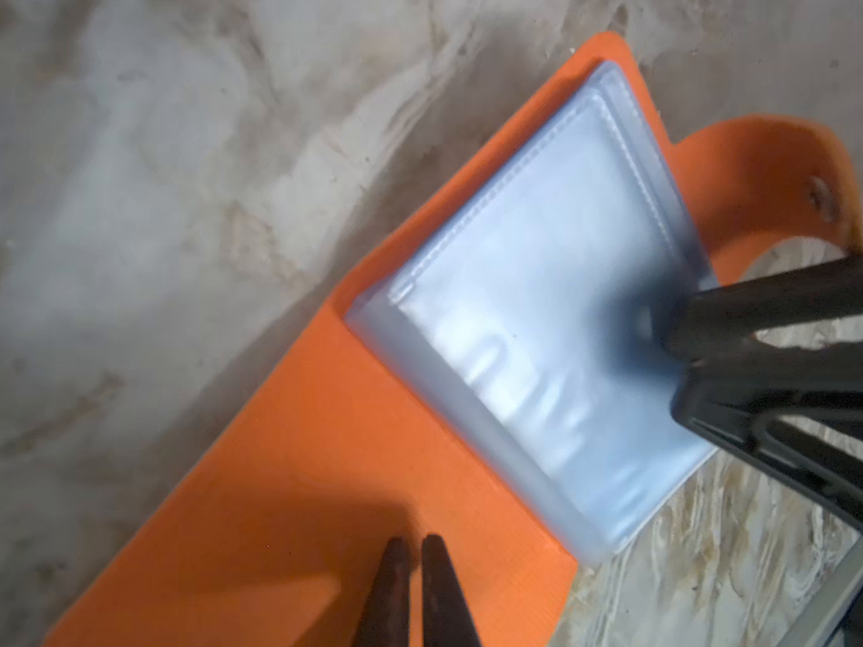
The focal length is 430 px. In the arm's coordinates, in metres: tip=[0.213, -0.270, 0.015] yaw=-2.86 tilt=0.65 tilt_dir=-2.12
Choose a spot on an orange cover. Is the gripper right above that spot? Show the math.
Orange cover: pixel (229, 597)
Spot straight below the gripper: (395, 553)
Error right in the picture ≈ -0.036 m
Error up in the picture ≈ 0.005 m, after correcting for the viewing angle (in raw pixels, the point is below the landing spot)
Picture right, in the arm's axes = (cos(yaw), sin(yaw)) = (cos(-2.86), sin(-2.86)) = (-0.961, -0.278)
Picture up, in the arm's axes = (-sin(yaw), cos(yaw)) = (0.278, -0.961)
Move = error right * picture right + error up * picture up = -0.036 * (-0.961, -0.278) + 0.005 * (0.278, -0.961) = (0.036, 0.005) m
New position = tip + move = (0.213, -0.270) + (0.036, 0.005) = (0.249, -0.265) m
Length of the move = sqrt(0.036^2 + 0.005^2) = 0.036 m
Lined up (within 0.02 m)? 0.036 >= 0.02, so no
